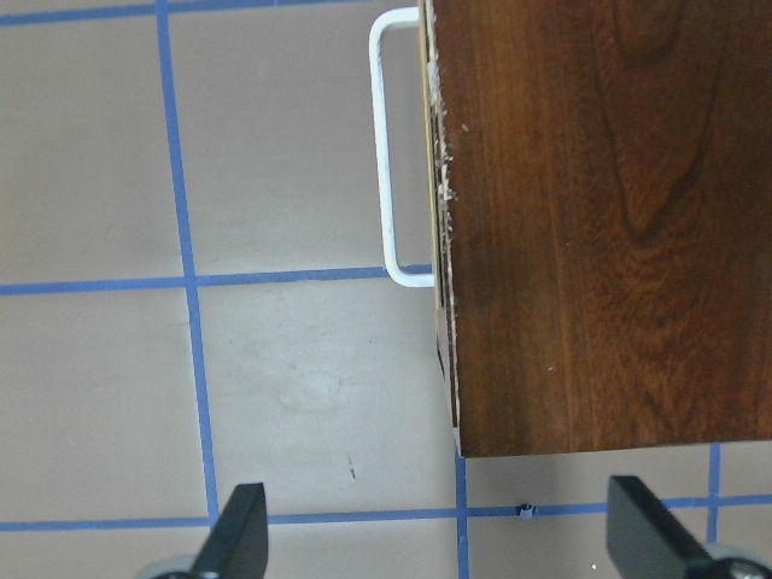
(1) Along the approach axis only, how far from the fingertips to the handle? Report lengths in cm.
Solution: 19.2
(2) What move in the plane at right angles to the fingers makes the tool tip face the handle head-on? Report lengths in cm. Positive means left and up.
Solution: (+0.8, +19.8)
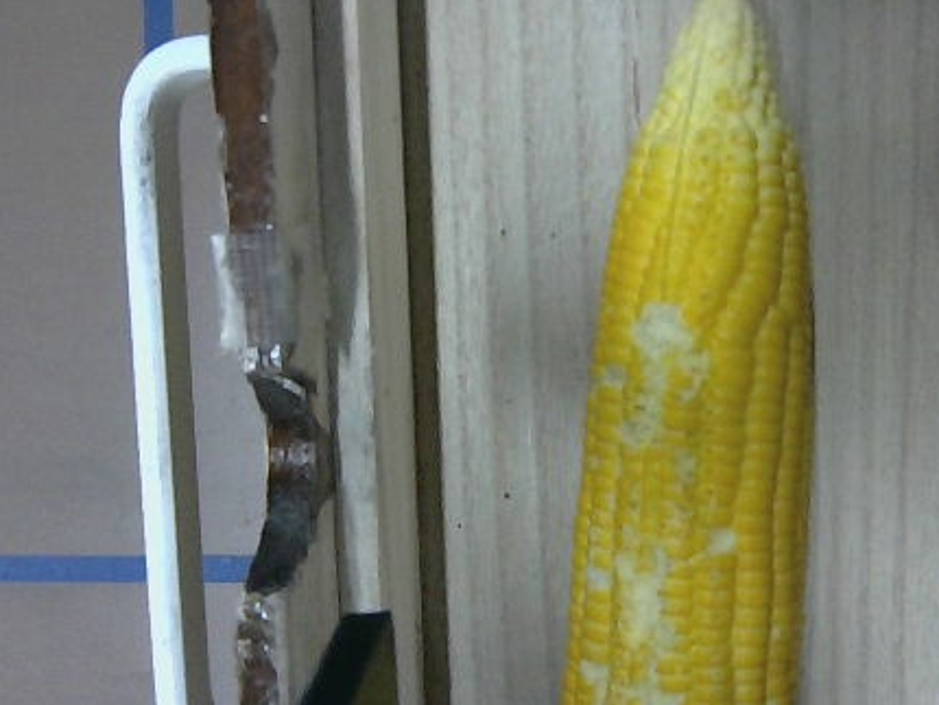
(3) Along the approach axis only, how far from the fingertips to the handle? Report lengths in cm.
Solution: 6.3
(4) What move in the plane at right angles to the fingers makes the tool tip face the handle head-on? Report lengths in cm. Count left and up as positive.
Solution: (+10.1, +9.3)
